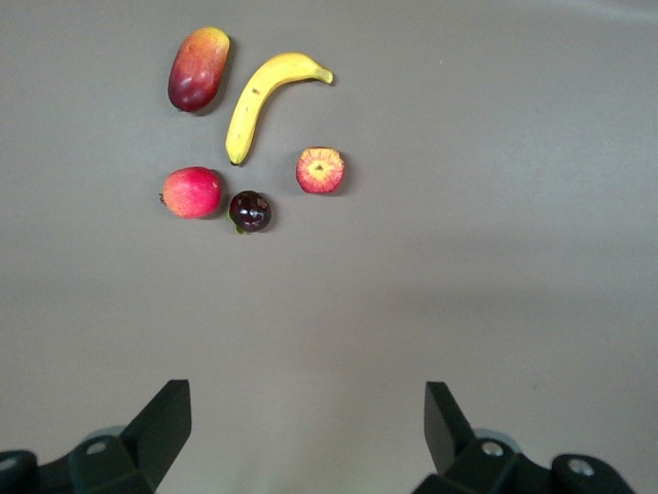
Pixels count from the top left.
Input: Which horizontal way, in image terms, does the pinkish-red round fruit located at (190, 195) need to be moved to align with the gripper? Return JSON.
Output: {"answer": "right"}
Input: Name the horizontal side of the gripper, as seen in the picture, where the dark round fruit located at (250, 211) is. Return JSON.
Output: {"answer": "left"}
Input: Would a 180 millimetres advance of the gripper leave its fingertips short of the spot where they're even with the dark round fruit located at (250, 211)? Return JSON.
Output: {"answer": true}
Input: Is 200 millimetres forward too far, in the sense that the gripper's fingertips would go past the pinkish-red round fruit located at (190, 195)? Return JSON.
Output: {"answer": false}
